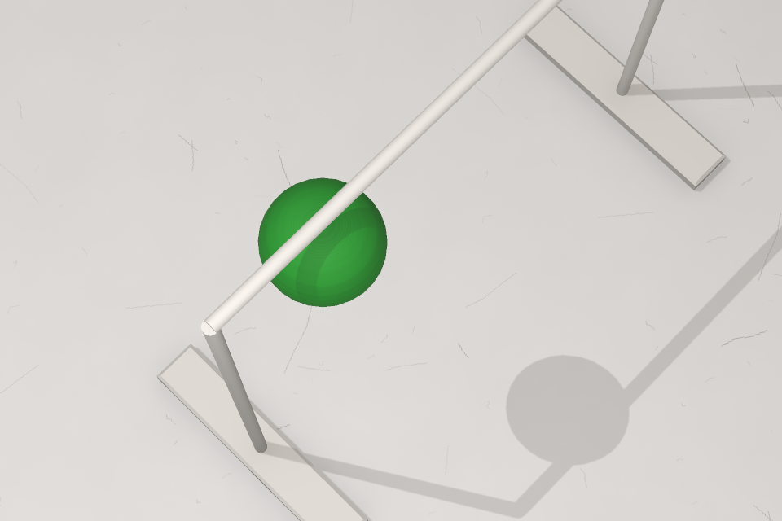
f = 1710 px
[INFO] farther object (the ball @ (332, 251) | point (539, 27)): point (539, 27)
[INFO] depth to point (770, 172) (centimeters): 114.1
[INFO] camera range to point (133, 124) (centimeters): 114.6
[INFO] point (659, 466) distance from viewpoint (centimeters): 108.9
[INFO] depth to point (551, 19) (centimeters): 115.5
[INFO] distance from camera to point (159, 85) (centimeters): 115.4
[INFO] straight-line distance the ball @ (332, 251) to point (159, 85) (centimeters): 41.3
